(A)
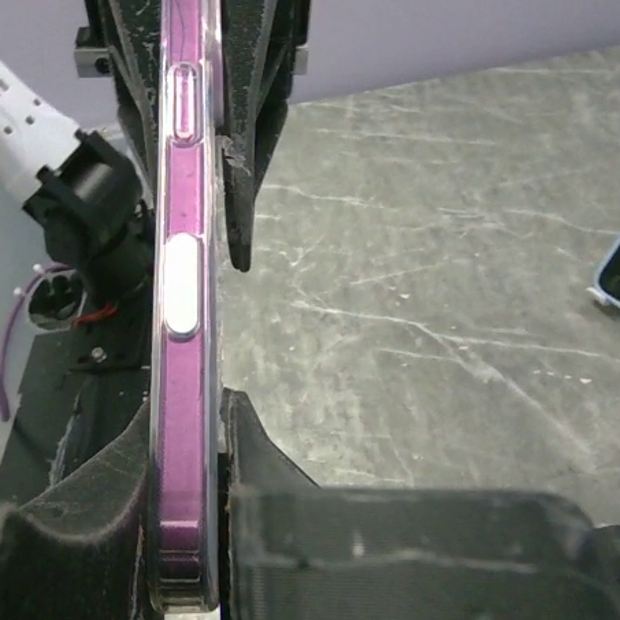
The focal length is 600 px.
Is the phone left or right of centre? Left
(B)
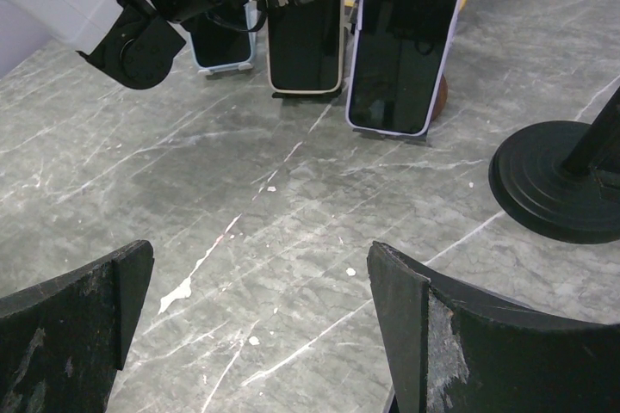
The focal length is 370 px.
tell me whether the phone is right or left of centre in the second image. Right
